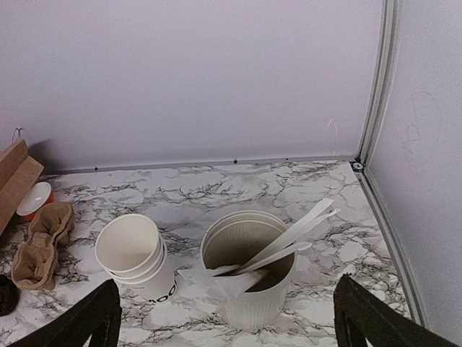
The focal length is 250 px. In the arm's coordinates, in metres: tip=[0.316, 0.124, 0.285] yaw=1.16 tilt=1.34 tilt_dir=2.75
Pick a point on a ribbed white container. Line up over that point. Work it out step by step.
Ribbed white container: pixel (241, 234)
Going straight down, the gripper lands: below the picture
Gap right in the picture ~ 0.007 m
Gap up in the picture ~ 0.152 m
Picture right, in the arm's axes = (cos(yaw), sin(yaw)) = (cos(1.16), sin(1.16)) = (0.399, 0.917)
Picture up, in the arm's axes = (-sin(yaw), cos(yaw)) = (-0.917, 0.399)
Move = gap right * picture right + gap up * picture up = 0.007 * (0.399, 0.917) + 0.152 * (-0.917, 0.399) = (-0.137, 0.067) m
Target = tip + move = (0.316, 0.124) + (-0.137, 0.067) = (0.179, 0.191) m
Length of the move = sqrt((-0.137)**2 + 0.067**2) = 0.153 m
Lined up before moving (within 0.02 m)? 0.153 >= 0.02, so no
